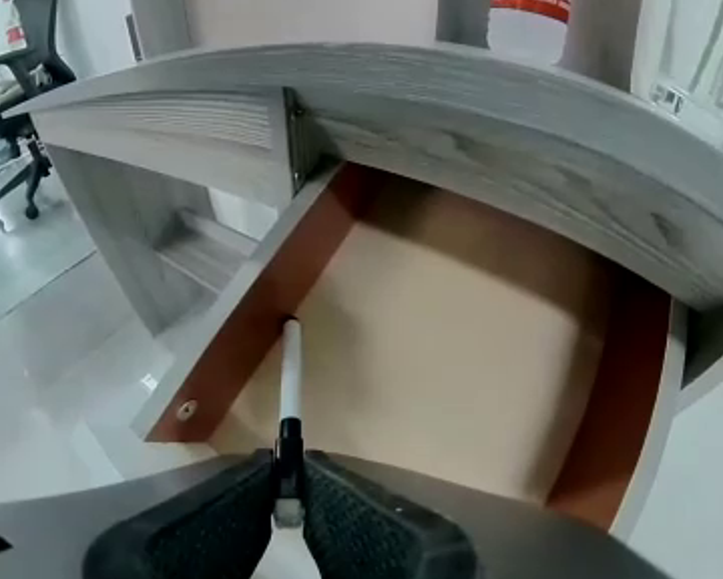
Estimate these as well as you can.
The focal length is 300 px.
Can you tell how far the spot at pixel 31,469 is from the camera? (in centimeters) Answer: 45.4
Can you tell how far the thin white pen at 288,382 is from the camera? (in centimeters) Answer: 13.0
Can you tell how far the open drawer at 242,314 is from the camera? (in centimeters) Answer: 13.3
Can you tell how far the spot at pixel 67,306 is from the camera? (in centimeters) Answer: 59.5
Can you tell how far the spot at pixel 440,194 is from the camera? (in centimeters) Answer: 20.8
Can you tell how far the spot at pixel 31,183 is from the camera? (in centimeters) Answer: 77.7
